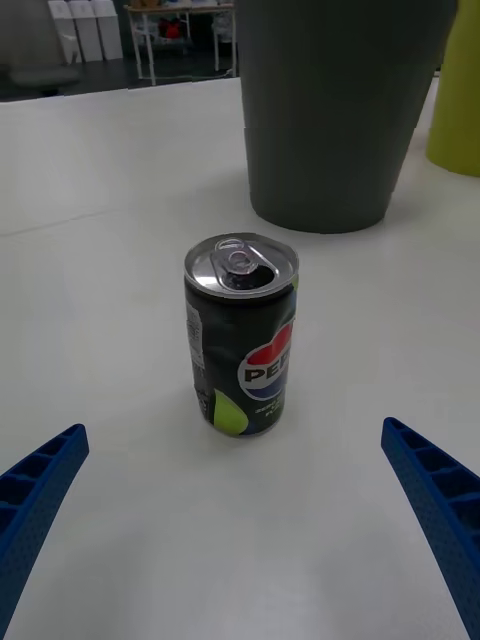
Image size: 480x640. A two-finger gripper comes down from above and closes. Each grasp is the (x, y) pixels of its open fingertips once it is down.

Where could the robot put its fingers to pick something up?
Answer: [[167, 312], [314, 311]]

